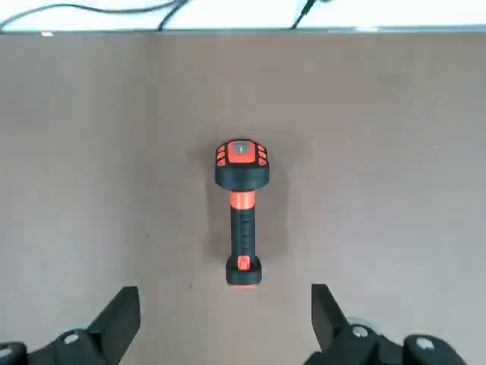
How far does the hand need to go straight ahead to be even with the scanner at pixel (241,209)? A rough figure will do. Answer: 0.22 m.
